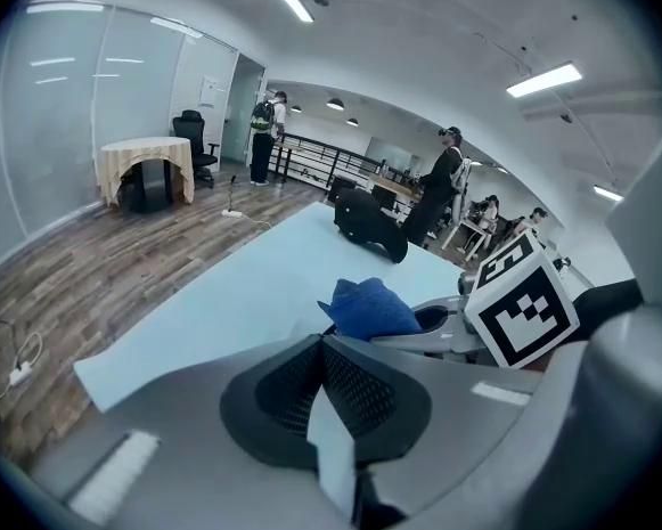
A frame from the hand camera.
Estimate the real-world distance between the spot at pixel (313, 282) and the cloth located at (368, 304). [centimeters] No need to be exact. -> around 15 cm
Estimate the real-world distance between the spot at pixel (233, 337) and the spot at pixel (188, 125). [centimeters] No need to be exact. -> around 297 cm
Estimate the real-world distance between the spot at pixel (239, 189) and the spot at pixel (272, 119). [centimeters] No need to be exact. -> around 117 cm
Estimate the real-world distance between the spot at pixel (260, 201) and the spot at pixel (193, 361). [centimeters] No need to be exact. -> around 243 cm
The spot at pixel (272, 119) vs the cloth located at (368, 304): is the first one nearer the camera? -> nope
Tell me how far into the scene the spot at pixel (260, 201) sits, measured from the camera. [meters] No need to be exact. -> around 2.20 m
